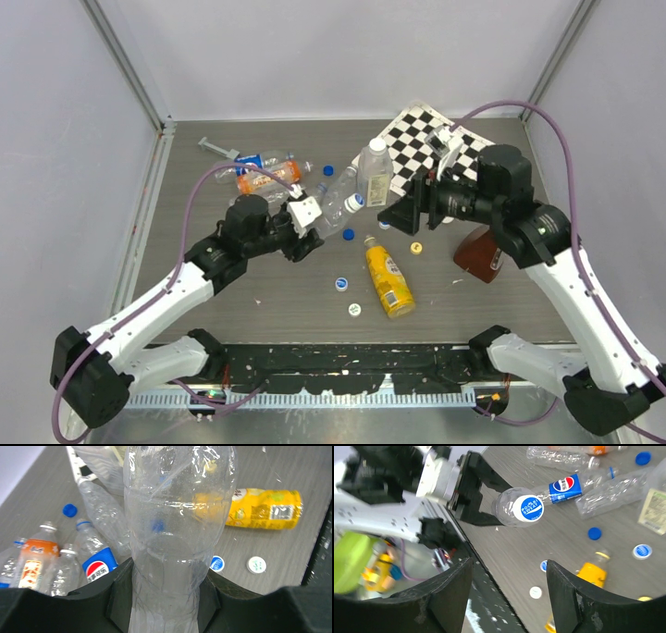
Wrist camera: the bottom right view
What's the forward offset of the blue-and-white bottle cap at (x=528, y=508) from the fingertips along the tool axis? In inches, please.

around 2.8 inches

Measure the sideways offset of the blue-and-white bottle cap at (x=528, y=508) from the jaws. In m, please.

0.020 meters to the right

